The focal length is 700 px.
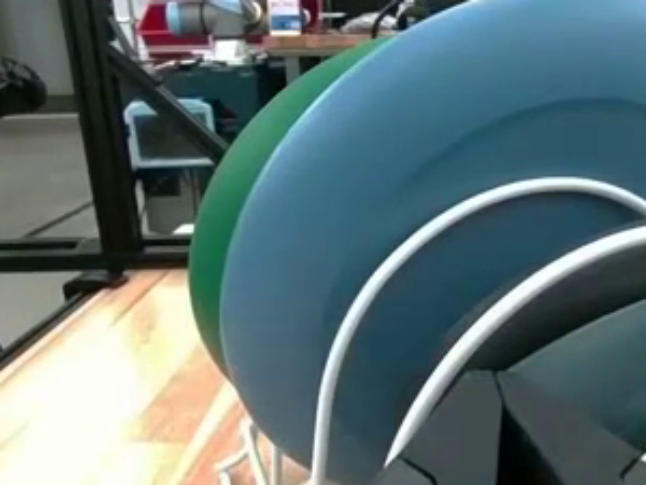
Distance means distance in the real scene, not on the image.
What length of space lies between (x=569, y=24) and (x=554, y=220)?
6.9 cm

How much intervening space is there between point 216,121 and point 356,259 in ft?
8.038

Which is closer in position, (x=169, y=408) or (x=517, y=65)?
(x=517, y=65)

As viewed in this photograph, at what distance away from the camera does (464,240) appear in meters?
0.245

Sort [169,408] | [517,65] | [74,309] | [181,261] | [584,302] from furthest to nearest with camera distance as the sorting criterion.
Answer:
1. [181,261]
2. [74,309]
3. [169,408]
4. [517,65]
5. [584,302]

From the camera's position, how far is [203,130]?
76.4cm

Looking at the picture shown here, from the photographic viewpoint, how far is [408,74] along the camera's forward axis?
0.768ft

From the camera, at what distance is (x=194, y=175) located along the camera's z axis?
2734mm

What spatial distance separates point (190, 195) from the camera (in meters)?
2.818

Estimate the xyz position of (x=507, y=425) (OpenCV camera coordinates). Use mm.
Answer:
(23, 23, 83)

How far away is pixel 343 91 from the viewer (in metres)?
0.242

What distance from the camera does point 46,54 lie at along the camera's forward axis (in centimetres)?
518.4

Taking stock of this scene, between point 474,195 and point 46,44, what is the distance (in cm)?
545.2

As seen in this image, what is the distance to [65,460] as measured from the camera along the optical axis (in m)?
0.448

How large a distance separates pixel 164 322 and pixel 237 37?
7.011 ft

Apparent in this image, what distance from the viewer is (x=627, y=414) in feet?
0.464

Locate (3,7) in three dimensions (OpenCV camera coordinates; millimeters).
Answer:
(-2101, -1560, 5076)

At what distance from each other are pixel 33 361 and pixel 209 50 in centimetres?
217.1

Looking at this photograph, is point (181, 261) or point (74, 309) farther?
point (181, 261)

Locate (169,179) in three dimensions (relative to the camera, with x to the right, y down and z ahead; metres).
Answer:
(-0.574, -0.235, 2.789)

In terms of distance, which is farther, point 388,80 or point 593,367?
point 388,80

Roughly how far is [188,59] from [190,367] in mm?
2213

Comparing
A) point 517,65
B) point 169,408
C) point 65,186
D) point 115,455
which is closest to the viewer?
point 517,65
